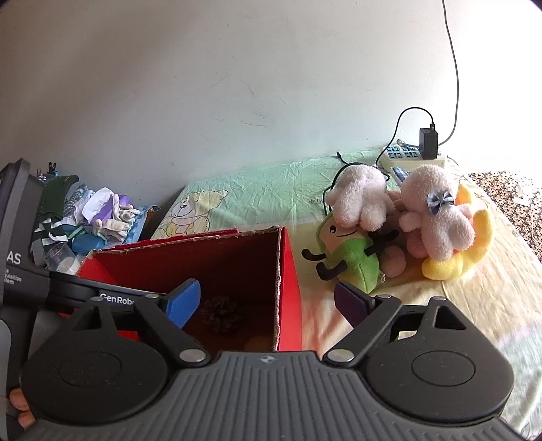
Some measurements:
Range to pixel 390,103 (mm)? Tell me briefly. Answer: From the viewpoint of this photo, pixel 390,103 is 591 millimetres away.
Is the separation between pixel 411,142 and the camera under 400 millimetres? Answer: no
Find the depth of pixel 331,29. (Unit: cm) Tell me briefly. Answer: Measured from the camera, pixel 331,29 is 48.9 centimetres away.
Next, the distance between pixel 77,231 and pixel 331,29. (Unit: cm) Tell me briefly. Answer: The straight-line distance between pixel 77,231 and pixel 331,29 is 94.2 centimetres.
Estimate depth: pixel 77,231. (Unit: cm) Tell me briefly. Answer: From the viewpoint of this photo, pixel 77,231 is 63.7 centimetres away.
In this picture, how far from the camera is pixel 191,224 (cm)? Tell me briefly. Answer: Pixel 191,224 sits 56.9 centimetres from the camera.
